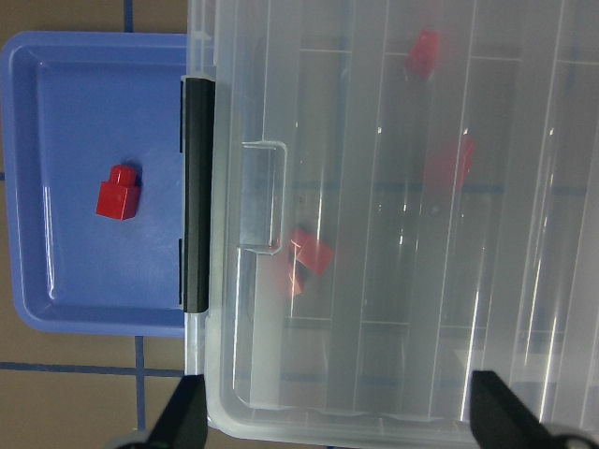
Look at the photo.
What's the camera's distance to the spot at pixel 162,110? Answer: 49.1cm.
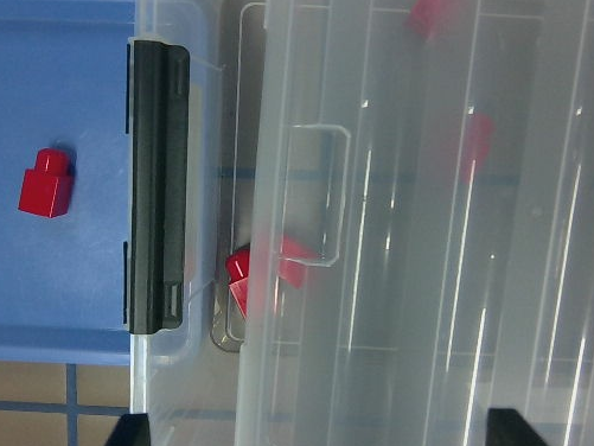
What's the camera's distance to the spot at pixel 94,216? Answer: 51.4cm.
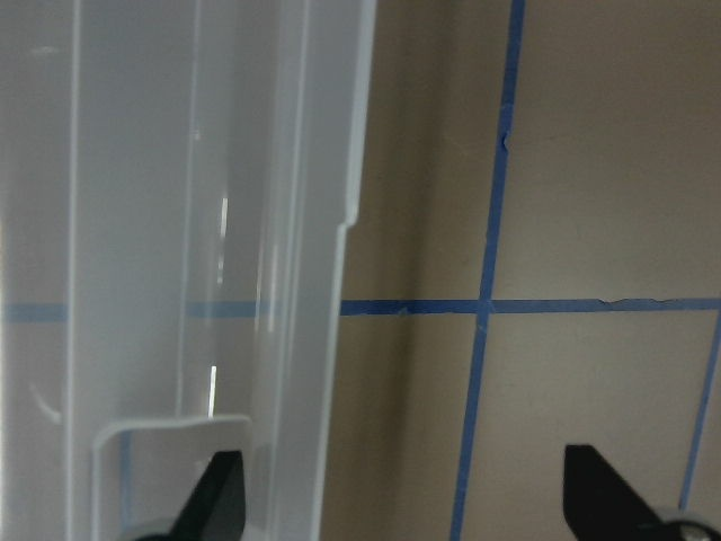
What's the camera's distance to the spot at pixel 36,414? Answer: 28.0cm.
